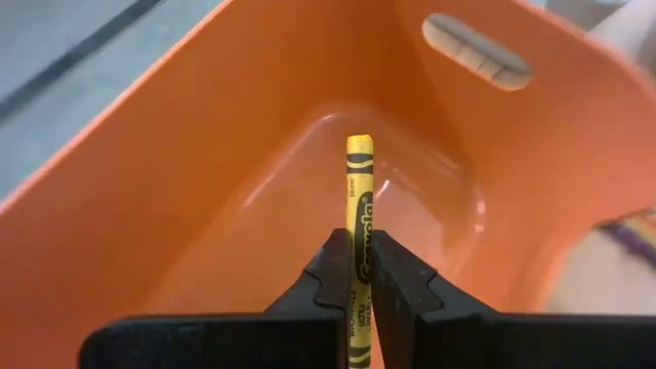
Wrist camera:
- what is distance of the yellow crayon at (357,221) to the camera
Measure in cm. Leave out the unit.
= 10.0
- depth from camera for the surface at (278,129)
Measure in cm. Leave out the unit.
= 22.0
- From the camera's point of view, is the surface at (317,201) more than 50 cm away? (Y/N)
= N.
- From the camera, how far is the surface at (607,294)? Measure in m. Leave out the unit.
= 0.223
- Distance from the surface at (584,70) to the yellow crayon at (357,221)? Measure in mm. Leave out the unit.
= 127
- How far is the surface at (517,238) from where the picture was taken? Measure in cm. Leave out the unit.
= 19.1
